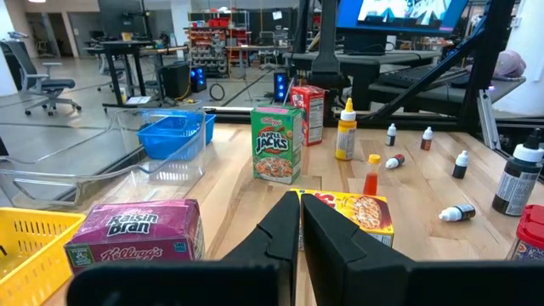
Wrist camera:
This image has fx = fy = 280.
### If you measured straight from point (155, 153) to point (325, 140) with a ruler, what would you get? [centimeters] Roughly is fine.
About 38 cm apart.

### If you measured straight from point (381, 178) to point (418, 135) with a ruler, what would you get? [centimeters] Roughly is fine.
About 24 cm apart.

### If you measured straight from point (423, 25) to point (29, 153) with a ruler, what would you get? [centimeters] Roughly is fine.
About 279 cm apart.

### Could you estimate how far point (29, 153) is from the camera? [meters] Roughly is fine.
The camera is 2.17 m from point (29, 153).

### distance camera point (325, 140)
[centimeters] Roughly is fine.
Approximately 65 cm.

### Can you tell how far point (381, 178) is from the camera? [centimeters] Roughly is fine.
I'd estimate 50 cm.

